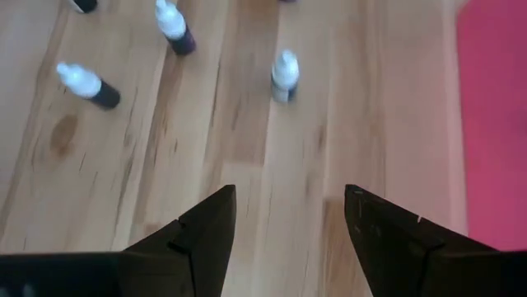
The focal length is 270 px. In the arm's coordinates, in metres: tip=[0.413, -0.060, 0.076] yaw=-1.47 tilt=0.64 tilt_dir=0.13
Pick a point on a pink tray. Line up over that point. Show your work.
Pink tray: at (493, 123)
Where the gripper would land: (285, 207)
Gap right in the image ≈ 0.156 m
Gap up in the image ≈ 0.061 m
Image right, in the arm's axes = (cos(yaw), sin(yaw)) = (cos(-1.47), sin(-1.47)) = (0.101, -0.995)
Image up, in the arm's axes = (-sin(yaw), cos(yaw)) = (0.995, 0.101)
Move = gap right · image right + gap up · image up = 0.156 · (0.101, -0.995) + 0.061 · (0.995, 0.101) = (0.076, -0.149) m
Goal = tip + move = (0.413, -0.060) + (0.076, -0.149) = (0.489, -0.209) m
Distance to move = √(0.076² + (-0.149)²) = 0.167 m
Already lined up (within 0.02 m)? 0.167 ≥ 0.02, so no
